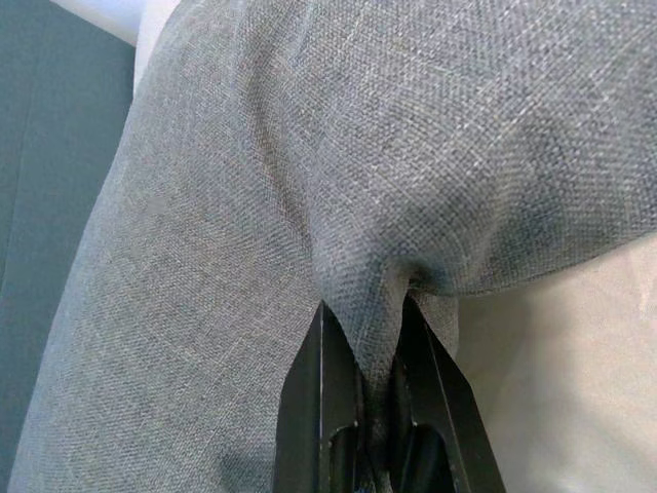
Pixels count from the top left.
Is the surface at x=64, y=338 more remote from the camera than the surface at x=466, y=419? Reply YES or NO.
YES.
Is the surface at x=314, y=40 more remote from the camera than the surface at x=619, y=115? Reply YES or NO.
YES.
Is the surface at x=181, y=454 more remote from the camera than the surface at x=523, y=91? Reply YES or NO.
YES.
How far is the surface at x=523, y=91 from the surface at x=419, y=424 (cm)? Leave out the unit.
5.4
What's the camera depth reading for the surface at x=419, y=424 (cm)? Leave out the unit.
6.5
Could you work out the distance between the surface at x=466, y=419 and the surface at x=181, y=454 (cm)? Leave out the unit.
7.7
